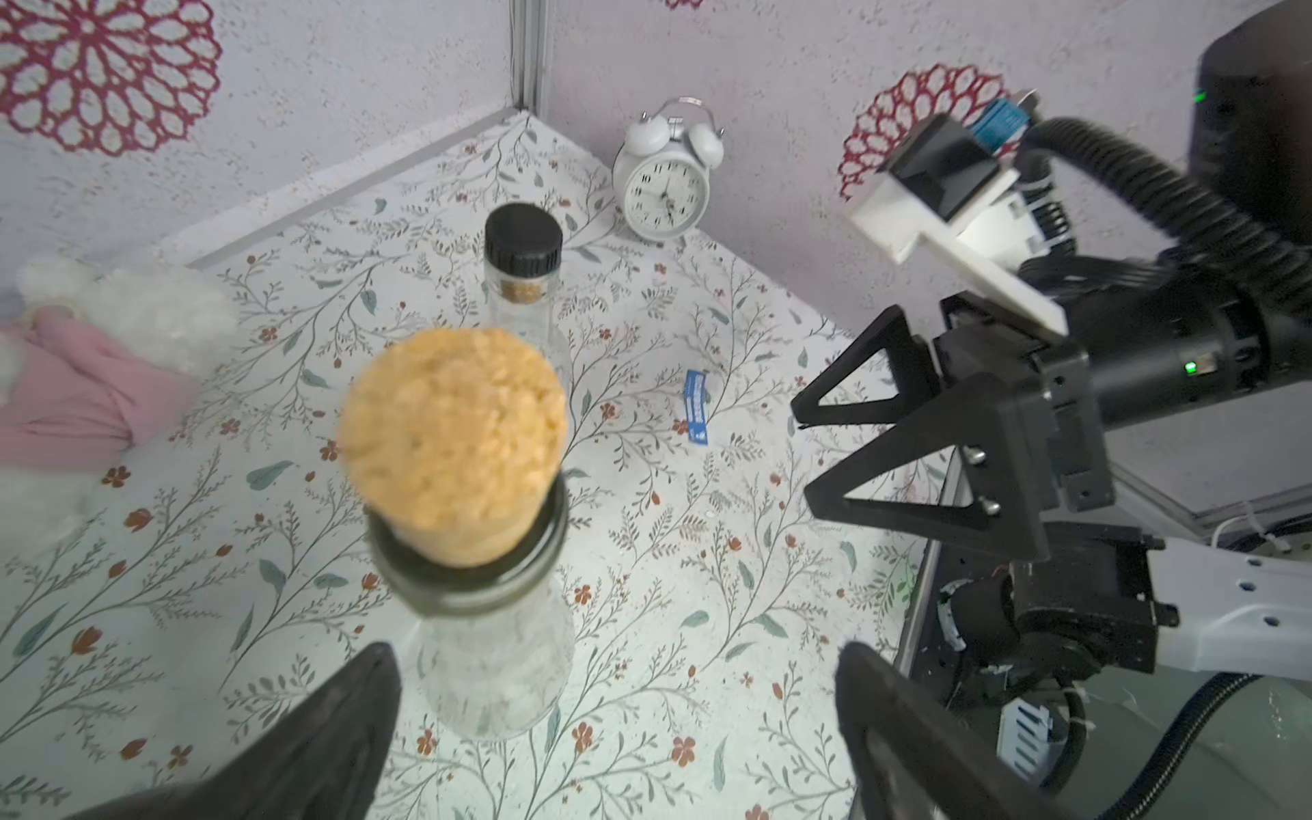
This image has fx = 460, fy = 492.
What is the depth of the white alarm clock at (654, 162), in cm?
50.8
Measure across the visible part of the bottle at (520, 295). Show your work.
True size ~ 2.7 cm
Edges: (488, 297), (554, 293)
Size in the image = sqrt((554 - 488)**2 + (297 - 293)**2) = 66 px
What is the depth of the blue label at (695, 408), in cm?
44.7
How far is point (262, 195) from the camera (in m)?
0.486
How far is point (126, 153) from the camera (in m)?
0.379
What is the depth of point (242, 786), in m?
0.060
